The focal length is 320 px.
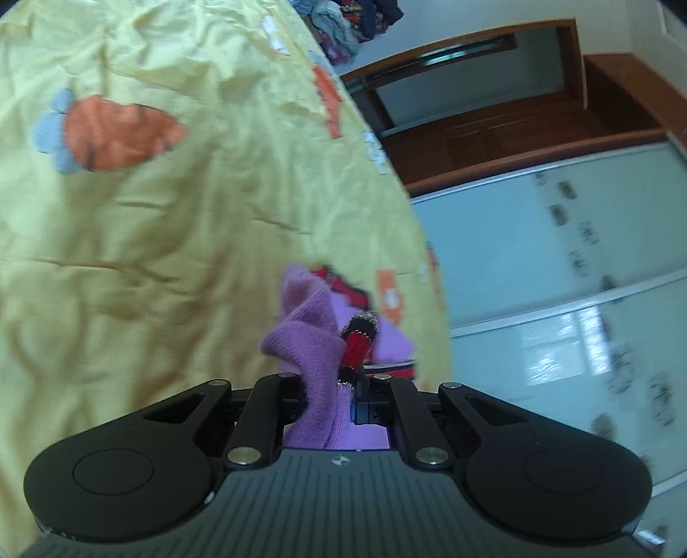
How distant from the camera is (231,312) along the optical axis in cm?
19.5

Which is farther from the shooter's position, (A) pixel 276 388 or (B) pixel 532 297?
(B) pixel 532 297

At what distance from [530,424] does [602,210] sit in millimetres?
1539

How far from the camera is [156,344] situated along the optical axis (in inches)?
5.61

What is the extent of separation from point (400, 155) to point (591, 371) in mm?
2133

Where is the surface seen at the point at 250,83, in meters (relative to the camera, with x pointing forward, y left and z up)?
(0.246, 0.083, 0.191)

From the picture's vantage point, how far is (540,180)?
4.190ft

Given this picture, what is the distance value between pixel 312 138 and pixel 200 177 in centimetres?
21.2

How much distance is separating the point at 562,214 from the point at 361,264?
1.25 metres

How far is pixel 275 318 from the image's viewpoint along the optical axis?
0.767 ft

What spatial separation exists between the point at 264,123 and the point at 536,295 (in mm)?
1163

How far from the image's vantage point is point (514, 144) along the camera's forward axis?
1924mm

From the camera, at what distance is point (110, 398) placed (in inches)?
4.35

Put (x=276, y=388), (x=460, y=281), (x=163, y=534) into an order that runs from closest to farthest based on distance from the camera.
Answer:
1. (x=163, y=534)
2. (x=276, y=388)
3. (x=460, y=281)

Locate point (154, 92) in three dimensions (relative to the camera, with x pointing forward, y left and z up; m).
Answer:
(0.148, 0.115, 0.123)

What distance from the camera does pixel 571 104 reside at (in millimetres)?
1824

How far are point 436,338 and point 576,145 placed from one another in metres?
1.37

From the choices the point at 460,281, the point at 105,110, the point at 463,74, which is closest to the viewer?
the point at 105,110

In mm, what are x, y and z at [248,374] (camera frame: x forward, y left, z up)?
(199, 59, -56)

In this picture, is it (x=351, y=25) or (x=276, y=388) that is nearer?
(x=276, y=388)

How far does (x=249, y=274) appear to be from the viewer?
21.7cm

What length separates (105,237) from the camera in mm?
121

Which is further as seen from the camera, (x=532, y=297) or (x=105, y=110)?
(x=532, y=297)
